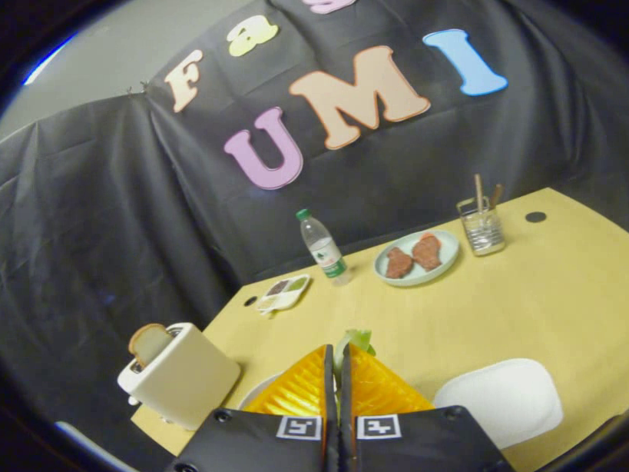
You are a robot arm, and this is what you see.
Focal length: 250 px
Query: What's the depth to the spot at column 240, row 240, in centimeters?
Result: 116.3cm or so.
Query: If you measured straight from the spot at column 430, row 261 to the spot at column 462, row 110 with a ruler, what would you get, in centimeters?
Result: Just about 58.7cm.
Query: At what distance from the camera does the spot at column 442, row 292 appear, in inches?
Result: Estimated at 17.1in.
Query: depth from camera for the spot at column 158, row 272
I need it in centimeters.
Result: Estimated at 93.7cm.
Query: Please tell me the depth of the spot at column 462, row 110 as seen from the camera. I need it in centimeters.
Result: Maybe 61.2cm.
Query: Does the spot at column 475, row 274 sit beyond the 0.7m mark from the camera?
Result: No.
